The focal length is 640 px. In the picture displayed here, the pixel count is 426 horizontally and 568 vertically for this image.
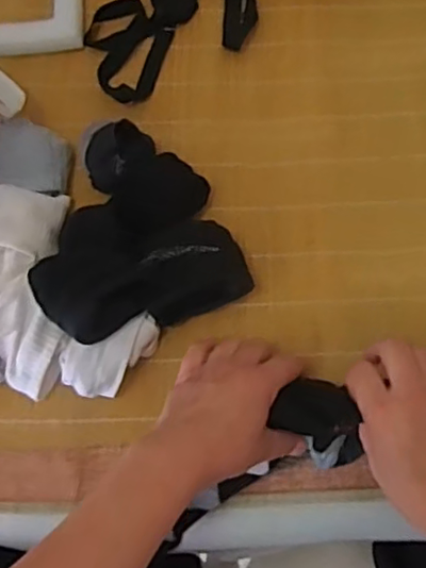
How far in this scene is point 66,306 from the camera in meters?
0.541

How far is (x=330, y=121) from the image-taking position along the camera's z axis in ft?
2.144

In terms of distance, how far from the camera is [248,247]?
627mm

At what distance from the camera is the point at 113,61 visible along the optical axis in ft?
2.327

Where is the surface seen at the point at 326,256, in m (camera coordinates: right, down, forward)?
(0.111, -0.027, 0.617)

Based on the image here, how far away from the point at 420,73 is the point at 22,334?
0.470 meters

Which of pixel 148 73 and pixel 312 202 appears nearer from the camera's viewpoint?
pixel 312 202

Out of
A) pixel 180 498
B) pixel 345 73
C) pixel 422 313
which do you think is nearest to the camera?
pixel 180 498

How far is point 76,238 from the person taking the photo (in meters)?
0.611

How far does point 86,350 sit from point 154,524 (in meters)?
0.202

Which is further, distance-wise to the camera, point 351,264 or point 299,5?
point 299,5

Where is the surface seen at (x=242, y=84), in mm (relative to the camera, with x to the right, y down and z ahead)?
(32, -220, 690)

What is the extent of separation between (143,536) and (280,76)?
0.484m

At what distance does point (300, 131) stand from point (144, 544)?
1.392 feet

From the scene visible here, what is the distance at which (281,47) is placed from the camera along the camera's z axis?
0.694 meters

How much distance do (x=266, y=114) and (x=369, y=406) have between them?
353 mm

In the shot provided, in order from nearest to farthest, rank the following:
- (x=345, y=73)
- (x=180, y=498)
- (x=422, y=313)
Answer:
(x=180, y=498), (x=422, y=313), (x=345, y=73)

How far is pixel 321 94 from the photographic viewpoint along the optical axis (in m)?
0.666

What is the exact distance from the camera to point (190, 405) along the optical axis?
0.470 metres

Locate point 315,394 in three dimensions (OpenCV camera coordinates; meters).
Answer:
(0.082, 0.085, 0.509)

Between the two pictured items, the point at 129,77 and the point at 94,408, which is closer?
the point at 94,408

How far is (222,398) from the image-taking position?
1.541 ft

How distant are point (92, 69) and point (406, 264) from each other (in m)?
0.400
